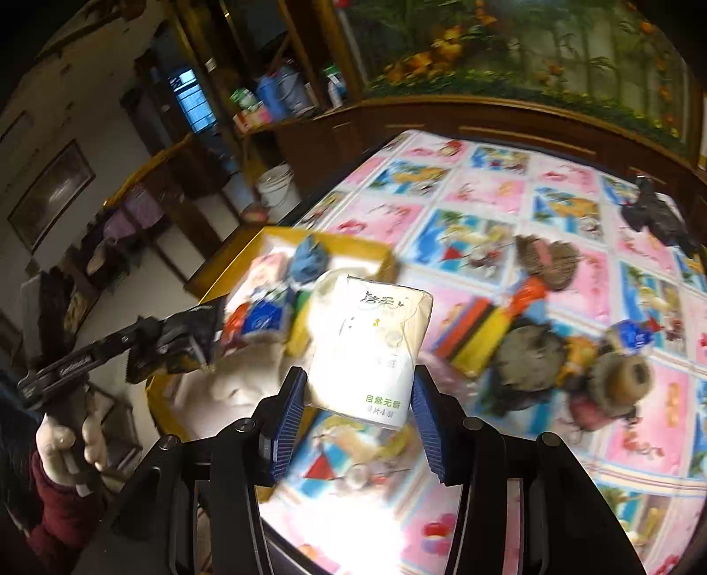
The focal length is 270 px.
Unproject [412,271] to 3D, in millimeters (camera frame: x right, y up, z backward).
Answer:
(71, 41, -352)

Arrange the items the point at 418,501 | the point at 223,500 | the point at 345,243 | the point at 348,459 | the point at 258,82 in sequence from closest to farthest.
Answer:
1. the point at 223,500
2. the point at 418,501
3. the point at 348,459
4. the point at 345,243
5. the point at 258,82

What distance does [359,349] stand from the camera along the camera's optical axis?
122 mm

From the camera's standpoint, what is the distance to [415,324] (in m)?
0.12

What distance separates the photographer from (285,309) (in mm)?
323

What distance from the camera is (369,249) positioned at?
1.141ft

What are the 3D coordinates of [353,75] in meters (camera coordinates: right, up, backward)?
(-0.022, 1.201, -1.103)

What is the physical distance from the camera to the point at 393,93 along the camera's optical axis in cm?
111.7

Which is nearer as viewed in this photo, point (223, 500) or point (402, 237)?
point (223, 500)

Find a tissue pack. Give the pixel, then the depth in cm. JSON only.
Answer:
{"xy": [367, 345], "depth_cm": 12.2}

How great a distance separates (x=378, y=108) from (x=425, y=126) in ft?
0.89

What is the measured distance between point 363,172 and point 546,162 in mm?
418

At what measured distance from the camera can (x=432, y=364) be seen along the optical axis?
26.7cm

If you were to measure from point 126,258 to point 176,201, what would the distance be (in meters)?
2.97

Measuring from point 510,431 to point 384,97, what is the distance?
152.5 cm

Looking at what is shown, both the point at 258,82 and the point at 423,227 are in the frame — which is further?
the point at 258,82

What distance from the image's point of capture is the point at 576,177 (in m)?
0.40

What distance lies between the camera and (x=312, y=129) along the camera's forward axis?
1.37 m
